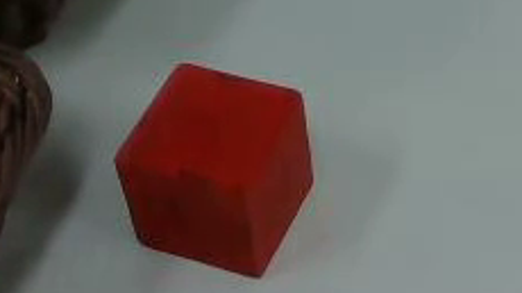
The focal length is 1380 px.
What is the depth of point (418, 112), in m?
0.54
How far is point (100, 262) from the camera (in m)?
0.50
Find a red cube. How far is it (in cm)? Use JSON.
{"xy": [219, 166], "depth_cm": 45.7}
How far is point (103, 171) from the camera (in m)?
0.52
